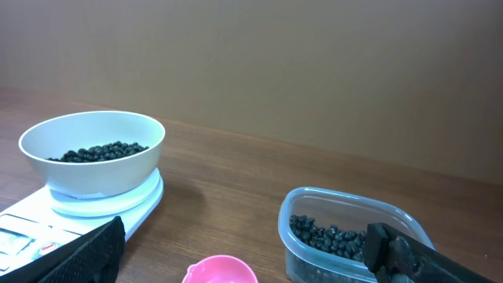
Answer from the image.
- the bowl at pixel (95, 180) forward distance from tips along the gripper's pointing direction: 16.7cm
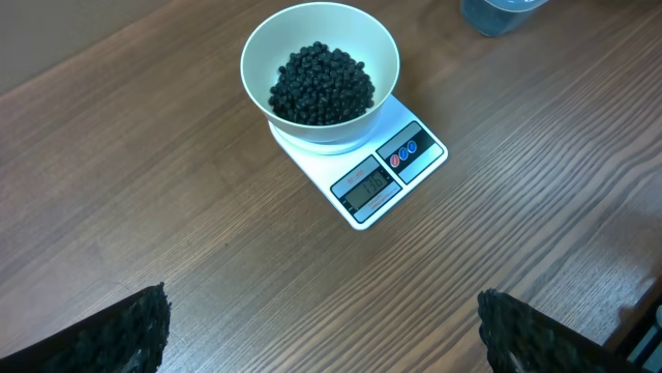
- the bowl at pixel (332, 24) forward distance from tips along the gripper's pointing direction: 37.0cm
